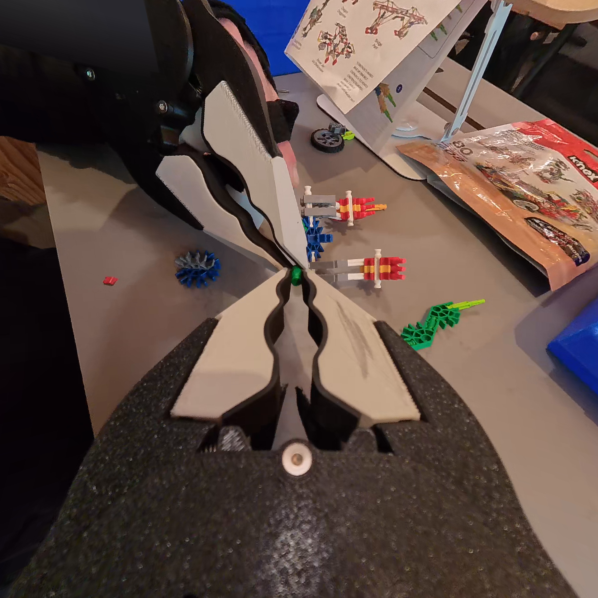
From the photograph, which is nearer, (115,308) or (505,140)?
(115,308)

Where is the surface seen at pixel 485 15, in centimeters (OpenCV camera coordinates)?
(97.7, -148.5, 131.5)

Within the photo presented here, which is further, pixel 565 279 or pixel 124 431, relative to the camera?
pixel 565 279

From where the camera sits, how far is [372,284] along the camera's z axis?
23.8 cm

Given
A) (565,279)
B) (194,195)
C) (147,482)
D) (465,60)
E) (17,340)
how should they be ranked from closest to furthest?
(147,482), (194,195), (17,340), (565,279), (465,60)

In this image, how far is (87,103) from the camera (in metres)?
0.235

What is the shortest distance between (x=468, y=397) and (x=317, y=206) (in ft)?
0.646

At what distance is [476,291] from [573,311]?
97 mm

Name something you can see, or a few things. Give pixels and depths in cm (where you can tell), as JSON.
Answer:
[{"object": "green connector chain", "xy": [430, 323]}, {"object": "printed bag", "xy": [517, 194], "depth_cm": 31.8}, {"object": "grey table", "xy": [506, 380], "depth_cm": 20.6}, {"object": "wheel", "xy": [327, 139], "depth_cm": 34.0}, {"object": "booklet", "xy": [372, 48], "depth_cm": 21.9}]

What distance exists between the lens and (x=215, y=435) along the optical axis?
0.061 meters

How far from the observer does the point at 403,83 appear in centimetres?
25.6

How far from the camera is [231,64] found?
0.385ft

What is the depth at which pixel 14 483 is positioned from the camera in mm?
184

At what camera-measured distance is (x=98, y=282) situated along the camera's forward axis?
21.0cm

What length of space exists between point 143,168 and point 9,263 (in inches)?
6.52

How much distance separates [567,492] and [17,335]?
402 millimetres

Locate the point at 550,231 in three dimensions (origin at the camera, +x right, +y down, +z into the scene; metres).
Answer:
(0.273, -0.073, 0.272)

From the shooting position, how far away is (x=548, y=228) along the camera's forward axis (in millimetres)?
278
